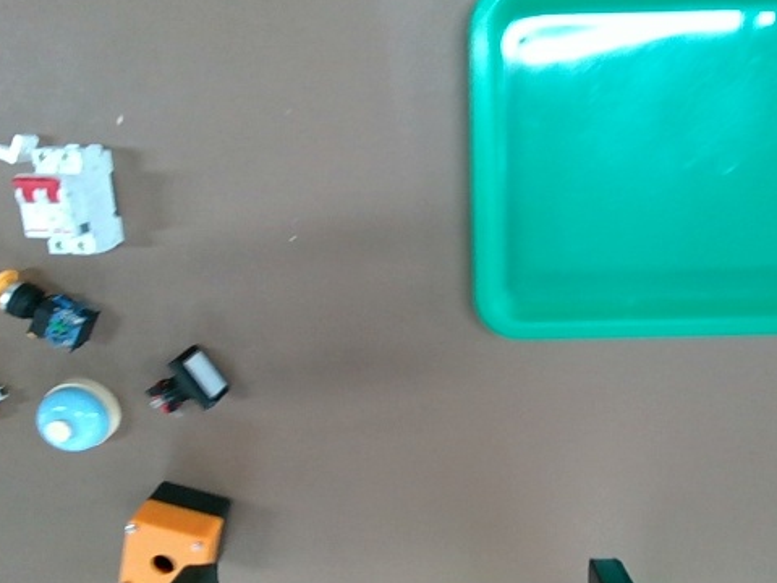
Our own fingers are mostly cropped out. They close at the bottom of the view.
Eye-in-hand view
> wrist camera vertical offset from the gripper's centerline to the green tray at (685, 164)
up: 16.0 cm
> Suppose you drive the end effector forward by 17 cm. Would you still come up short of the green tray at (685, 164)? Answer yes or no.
yes
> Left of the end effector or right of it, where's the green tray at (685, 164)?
right
